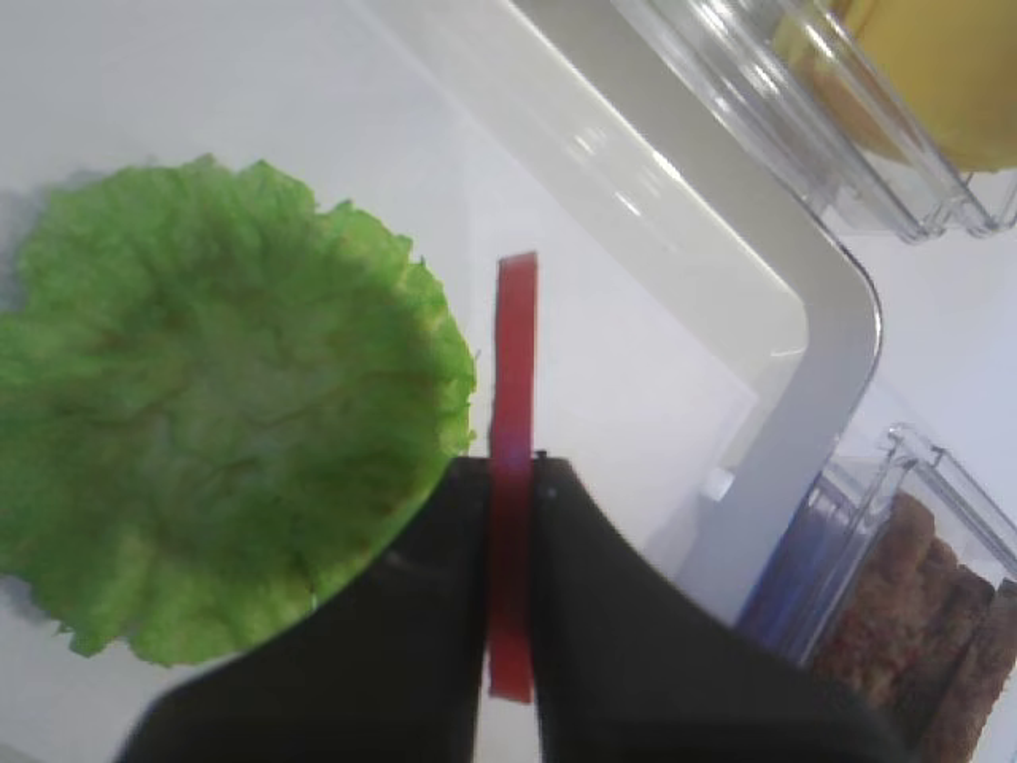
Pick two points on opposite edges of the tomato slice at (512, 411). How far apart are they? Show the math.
True size ≈ 6.9 cm
Opposite edges: (509, 698), (514, 256)
Apparent size = √((514 - 509)² + (698 - 256)²) = 442 px
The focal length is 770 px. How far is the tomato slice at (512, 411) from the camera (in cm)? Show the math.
Distance = focal length × true size / apparent size = 770 × 6.9 / 442 = 12.0 cm
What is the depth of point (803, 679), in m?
0.06
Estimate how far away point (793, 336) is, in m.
0.29
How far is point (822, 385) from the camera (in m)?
0.28
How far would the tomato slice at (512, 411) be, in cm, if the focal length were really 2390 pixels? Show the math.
Distance = focal length × true size / apparent size = 2390 × 6.9 / 442 = 37.3 cm
